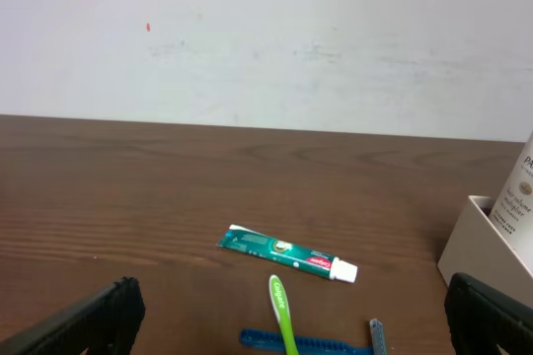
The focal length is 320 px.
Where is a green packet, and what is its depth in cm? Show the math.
Pixel: (243, 241)
Edges: (225, 234), (355, 274)
Size in the image = √((355 − 225)² + (274 − 234)²) = 136 px
Physical size ≈ 14.0 cm
Distance from the camera = focal length × physical size ÷ size in the image = 320 × 14.0 ÷ 136 = 32.9 cm
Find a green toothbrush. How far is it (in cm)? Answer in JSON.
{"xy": [276, 287], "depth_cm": 28.0}
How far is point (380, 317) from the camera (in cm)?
28.2
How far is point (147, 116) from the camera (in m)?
0.597
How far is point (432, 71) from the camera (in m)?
0.568
